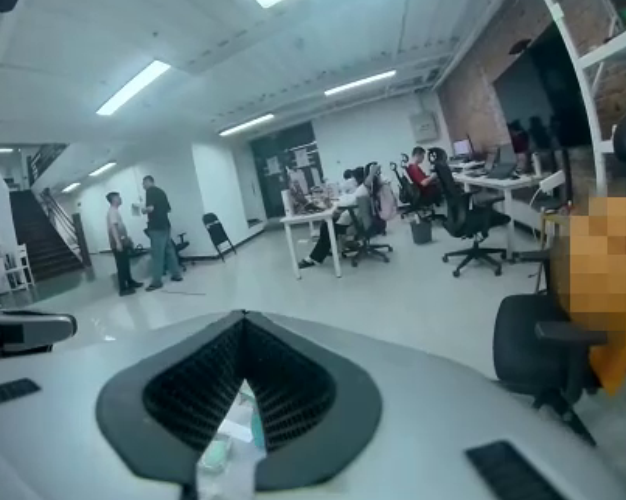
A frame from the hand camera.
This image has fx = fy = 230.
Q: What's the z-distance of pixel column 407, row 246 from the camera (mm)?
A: 3273 mm
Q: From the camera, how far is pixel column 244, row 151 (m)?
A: 4.971 m
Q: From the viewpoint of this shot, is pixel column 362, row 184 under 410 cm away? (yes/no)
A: Yes
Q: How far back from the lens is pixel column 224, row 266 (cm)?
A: 377.8 cm
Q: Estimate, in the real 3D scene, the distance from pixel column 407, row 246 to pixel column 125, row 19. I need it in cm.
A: 404.5 cm
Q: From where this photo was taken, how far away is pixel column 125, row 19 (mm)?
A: 914 mm
